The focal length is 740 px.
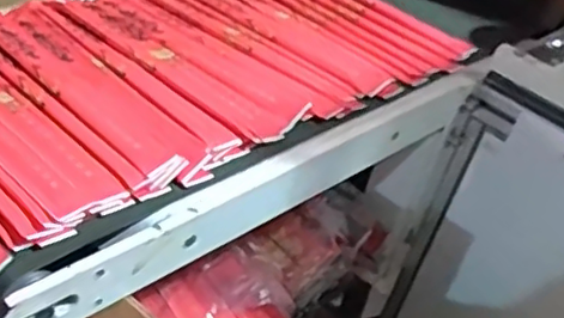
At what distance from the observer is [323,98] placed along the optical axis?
2.273 feet

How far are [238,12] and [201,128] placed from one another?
0.754 ft

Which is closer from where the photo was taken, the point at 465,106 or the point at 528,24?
the point at 465,106

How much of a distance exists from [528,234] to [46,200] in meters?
0.53

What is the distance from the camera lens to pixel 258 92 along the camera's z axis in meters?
0.68

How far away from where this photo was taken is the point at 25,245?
1.582 ft

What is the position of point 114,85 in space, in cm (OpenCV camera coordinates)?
(-14.4, -6.4, 62.7)

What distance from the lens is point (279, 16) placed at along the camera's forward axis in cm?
81.3

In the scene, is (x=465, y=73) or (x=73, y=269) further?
(x=465, y=73)

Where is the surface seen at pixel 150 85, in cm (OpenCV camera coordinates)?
(-11.6, -6.5, 64.2)

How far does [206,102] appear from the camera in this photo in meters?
0.65

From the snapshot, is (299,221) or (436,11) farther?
(436,11)

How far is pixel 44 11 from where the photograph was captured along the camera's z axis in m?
0.71

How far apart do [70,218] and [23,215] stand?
0.114ft

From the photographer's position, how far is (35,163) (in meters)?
0.54

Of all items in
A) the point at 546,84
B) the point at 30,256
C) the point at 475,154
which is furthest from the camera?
the point at 475,154

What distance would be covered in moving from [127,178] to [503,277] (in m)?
0.50

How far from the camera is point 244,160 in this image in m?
0.61

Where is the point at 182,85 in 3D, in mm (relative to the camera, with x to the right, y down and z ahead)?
(-90, -66, 662)

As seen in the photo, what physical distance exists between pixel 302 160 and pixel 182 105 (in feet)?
0.37

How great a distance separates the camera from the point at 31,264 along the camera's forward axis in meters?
0.48

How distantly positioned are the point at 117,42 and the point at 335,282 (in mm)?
360

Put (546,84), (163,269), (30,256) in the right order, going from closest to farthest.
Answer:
(30,256), (163,269), (546,84)
